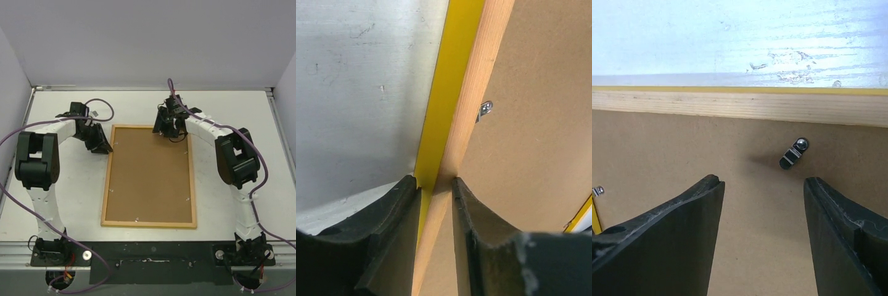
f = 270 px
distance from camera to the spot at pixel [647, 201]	23.1 cm
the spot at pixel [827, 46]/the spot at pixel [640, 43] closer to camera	The spot at pixel [827, 46]
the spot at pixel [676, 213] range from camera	9.2 cm
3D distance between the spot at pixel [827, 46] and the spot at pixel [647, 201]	18.3 cm
